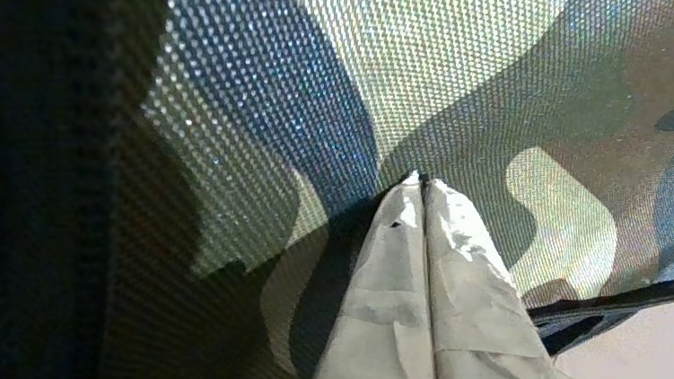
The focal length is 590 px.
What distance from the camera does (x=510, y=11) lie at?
0.129m

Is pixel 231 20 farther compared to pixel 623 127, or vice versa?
pixel 623 127

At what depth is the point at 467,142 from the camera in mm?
147

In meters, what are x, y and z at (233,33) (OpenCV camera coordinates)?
(-0.014, -0.022, 0.086)

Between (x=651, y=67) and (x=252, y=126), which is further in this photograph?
(x=651, y=67)

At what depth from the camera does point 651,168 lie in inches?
8.54

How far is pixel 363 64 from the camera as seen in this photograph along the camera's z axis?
11.1cm

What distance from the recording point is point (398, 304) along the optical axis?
8.7 cm

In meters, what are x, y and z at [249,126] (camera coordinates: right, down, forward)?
(-0.014, -0.010, 0.096)

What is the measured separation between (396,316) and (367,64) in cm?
5.0

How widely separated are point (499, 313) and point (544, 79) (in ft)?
0.276

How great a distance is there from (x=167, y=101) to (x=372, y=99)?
48mm

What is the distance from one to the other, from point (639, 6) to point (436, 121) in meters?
0.072

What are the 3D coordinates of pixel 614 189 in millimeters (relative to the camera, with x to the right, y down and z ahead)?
(101, 0, 210)

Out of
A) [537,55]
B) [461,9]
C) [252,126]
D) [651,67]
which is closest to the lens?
[252,126]

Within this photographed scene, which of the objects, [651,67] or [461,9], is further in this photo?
[651,67]

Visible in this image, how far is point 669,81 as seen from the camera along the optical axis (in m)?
0.189

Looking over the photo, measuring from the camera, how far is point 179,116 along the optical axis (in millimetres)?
83

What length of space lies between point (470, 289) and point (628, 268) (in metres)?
0.194

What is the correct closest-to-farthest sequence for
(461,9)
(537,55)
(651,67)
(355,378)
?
(355,378)
(461,9)
(537,55)
(651,67)

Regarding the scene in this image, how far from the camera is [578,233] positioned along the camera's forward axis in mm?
212

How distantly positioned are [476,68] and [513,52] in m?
0.012

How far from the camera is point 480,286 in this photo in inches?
3.64
